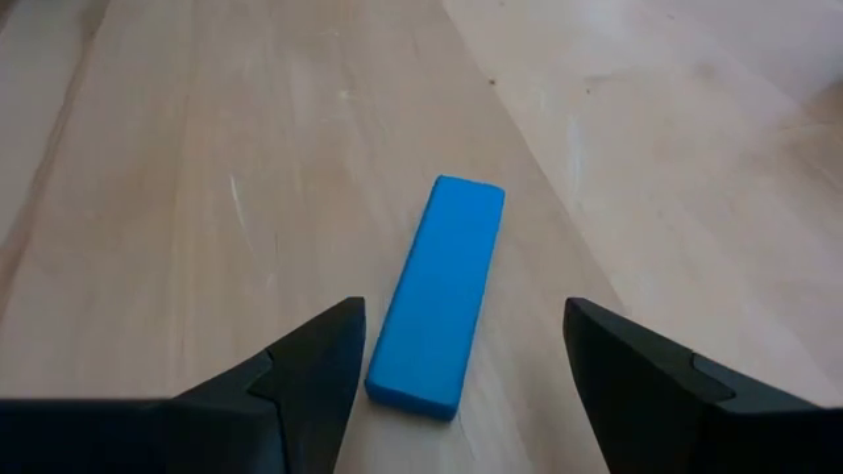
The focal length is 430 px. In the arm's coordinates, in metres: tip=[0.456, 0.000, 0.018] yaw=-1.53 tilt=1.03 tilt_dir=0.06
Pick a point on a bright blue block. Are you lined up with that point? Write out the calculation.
Bright blue block: pixel (437, 292)
Going straight down, the gripper lands at: (463, 330)
Error right in the picture: about -0.007 m
Error up in the picture: about 0.011 m
Picture right, in the arm's axes = (cos(yaw), sin(yaw)) = (cos(-1.53), sin(-1.53)) = (0.041, -0.999)
Picture up, in the arm's axes = (-sin(yaw), cos(yaw)) = (0.999, 0.041)
Move = error right * picture right + error up * picture up = -0.007 * (0.041, -0.999) + 0.011 * (0.999, 0.041) = (0.011, 0.007) m
Target = tip + move = (0.456, 0.000) + (0.011, 0.007) = (0.467, 0.007) m
Distance to move = sqrt(0.011^2 + 0.007^2) = 0.013 m
Lined up (within 0.02 m)? 0.013 < 0.02, so yes
